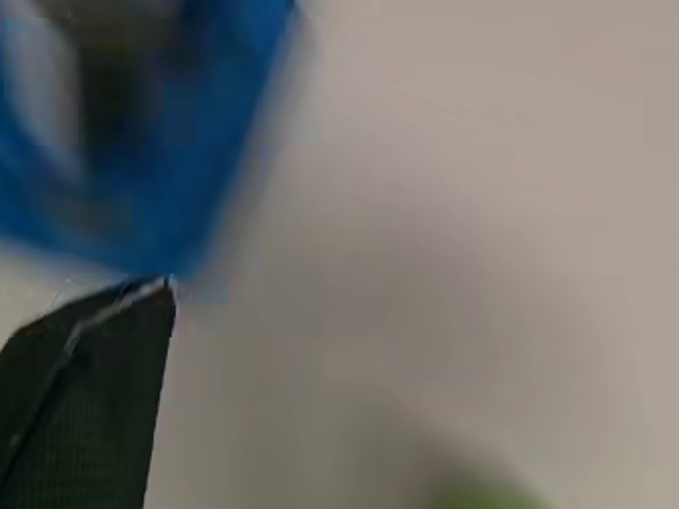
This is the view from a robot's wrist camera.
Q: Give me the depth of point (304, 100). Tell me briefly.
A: Its depth is about 23.5 cm.
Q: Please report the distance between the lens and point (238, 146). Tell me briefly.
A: Around 21.3 cm.
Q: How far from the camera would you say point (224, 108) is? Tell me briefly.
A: I'd estimate 21.1 cm.
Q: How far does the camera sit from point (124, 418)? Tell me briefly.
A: Close to 8.3 cm.
